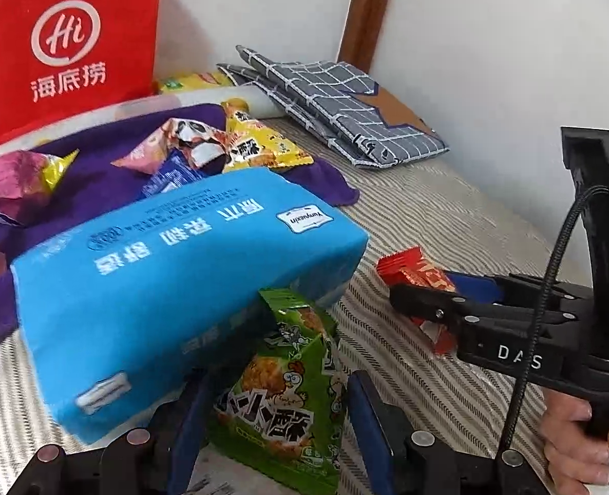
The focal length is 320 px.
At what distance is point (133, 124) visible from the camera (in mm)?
296

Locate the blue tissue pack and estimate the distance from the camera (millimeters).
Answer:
[182,280], 105 millimeters

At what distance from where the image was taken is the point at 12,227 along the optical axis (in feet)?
0.583

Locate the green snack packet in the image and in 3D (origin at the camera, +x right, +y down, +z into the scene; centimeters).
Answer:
[287, 399], at (-0.5, 4.9, 9.4)

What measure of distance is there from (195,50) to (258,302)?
519mm

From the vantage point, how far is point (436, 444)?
0.067m

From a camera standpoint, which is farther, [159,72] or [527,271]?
[159,72]

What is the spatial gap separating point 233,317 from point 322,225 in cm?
6.4

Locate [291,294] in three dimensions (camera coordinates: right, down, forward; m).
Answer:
(-0.005, 0.017, 0.114)

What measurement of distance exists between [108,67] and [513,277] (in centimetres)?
45.6

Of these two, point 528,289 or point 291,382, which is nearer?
point 291,382

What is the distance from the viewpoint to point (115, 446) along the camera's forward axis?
2.27 inches

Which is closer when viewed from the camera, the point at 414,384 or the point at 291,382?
the point at 291,382

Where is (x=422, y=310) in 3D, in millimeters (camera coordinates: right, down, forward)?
(67, 34, 169)

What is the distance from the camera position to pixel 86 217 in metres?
0.204

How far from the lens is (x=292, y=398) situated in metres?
0.094

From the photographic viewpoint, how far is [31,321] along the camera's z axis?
7.7 cm

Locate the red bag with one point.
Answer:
(69, 39)

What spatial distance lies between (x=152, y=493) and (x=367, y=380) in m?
0.078

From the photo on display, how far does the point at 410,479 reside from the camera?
0.194 ft
